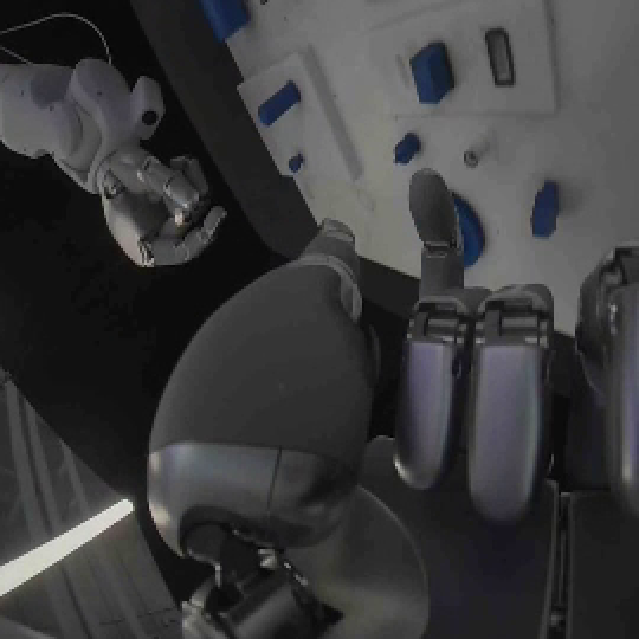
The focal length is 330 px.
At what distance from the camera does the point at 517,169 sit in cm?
15.6

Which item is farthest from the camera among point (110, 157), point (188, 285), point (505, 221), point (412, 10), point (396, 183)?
point (188, 285)

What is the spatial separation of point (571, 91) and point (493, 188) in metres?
0.081

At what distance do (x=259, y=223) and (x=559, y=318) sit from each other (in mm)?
609

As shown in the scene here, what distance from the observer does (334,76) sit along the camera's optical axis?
0.734 ft

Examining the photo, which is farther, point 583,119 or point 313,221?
point 313,221

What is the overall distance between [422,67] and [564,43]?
0.072 metres

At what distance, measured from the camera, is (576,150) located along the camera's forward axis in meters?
0.118

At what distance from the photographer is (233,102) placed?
0.412 m

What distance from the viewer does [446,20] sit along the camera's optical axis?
4.78 inches

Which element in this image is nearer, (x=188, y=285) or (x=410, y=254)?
(x=410, y=254)

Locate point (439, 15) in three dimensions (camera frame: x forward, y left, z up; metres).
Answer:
(0.123, -0.055, 0.122)

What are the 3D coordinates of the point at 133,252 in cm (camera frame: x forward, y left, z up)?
(32.1, 20.3, 5.1)

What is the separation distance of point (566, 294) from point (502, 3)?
0.168 metres

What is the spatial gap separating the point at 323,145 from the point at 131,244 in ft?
0.722

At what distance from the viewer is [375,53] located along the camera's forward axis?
0.170 meters

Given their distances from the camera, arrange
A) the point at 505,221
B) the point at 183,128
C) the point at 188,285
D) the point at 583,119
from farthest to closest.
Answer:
the point at 188,285
the point at 183,128
the point at 505,221
the point at 583,119

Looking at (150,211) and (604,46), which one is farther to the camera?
(150,211)

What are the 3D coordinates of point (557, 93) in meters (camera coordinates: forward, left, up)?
(0.105, -0.108, 0.083)

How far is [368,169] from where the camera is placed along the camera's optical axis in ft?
0.900

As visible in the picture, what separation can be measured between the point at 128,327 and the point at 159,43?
57.6 centimetres

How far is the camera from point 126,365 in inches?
33.02

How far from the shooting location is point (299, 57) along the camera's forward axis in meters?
0.222
